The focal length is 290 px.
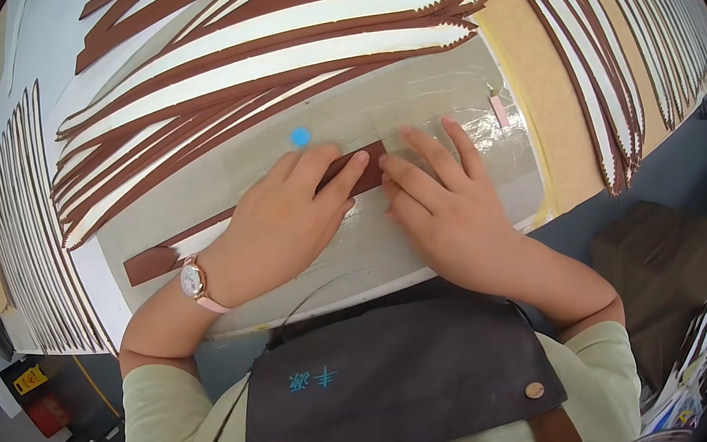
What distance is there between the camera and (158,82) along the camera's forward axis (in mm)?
205

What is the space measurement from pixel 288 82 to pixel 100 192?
0.27 metres

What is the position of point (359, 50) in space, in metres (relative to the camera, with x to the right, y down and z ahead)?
(0.009, -0.142, 0.217)

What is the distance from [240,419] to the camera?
176mm

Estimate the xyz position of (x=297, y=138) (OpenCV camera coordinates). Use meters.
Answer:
(-0.049, -0.073, 0.251)

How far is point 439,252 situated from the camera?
205mm

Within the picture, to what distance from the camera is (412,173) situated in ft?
0.69

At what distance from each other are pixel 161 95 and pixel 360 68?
18.5 cm

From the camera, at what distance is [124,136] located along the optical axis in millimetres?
223

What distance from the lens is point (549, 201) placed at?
25.3cm

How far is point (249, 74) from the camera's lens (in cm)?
21.2

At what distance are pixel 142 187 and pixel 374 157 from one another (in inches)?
10.28

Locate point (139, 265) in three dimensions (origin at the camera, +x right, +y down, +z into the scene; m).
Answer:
(-0.270, 0.063, 0.299)

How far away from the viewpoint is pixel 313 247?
0.22 m

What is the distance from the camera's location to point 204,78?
20.5 cm

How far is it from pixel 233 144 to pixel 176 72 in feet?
0.30
